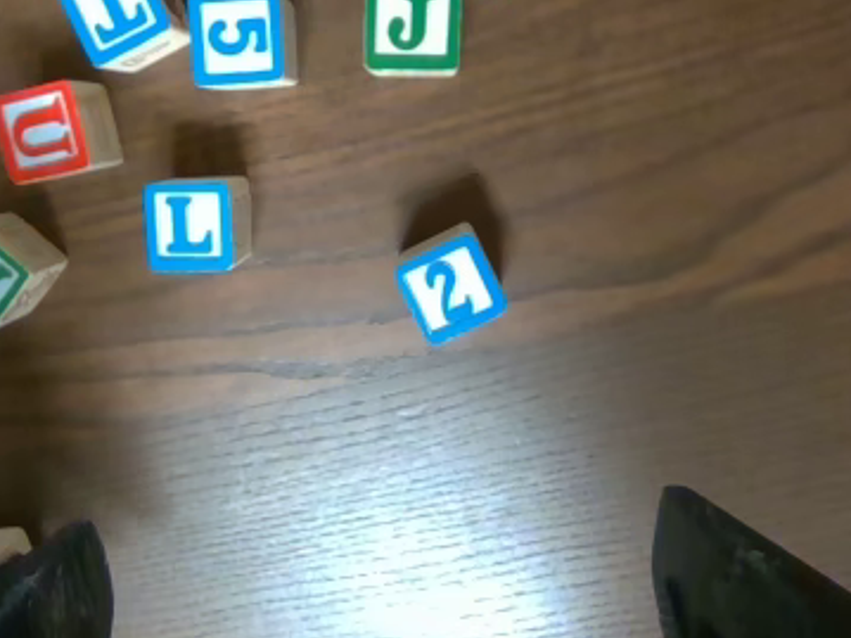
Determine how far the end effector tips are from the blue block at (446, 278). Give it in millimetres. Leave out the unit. 169
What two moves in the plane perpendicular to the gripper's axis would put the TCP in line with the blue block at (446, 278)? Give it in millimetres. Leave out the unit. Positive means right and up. (29, -34)
